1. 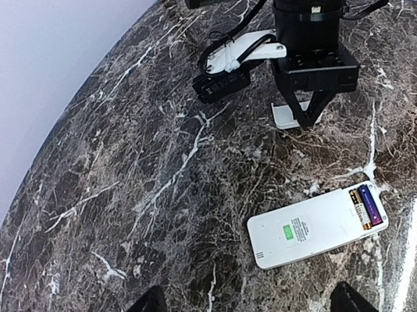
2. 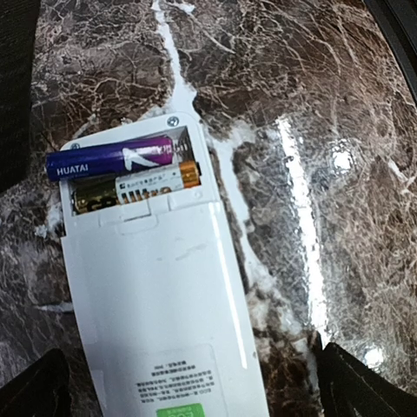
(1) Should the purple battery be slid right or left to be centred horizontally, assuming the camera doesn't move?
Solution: right
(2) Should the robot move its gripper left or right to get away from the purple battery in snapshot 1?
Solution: left
